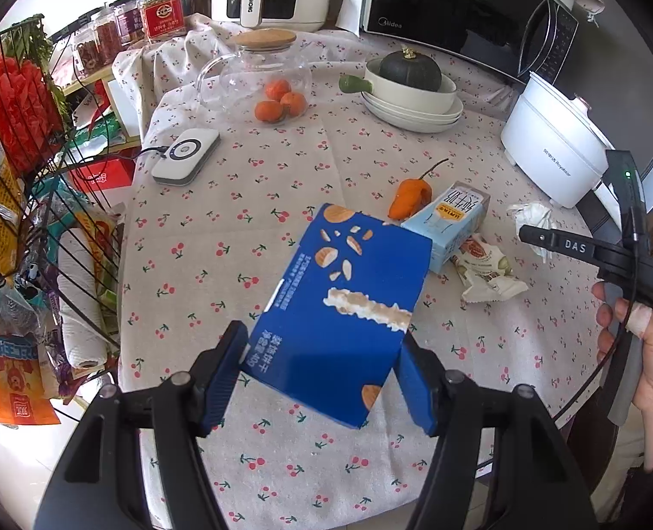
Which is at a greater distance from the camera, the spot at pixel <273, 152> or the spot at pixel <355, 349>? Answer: the spot at pixel <273, 152>
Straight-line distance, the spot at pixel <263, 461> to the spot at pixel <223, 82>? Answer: 42.8 cm
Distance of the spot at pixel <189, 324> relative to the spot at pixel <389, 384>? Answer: 16.8 cm
